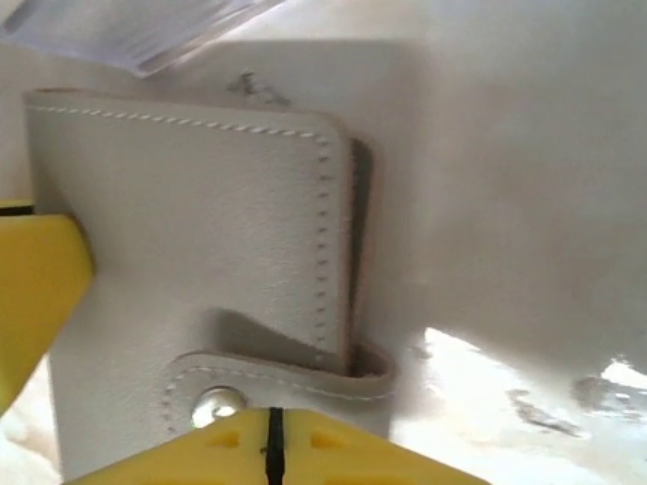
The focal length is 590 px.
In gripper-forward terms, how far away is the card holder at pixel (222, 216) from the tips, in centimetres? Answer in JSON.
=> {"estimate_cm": 2.6}
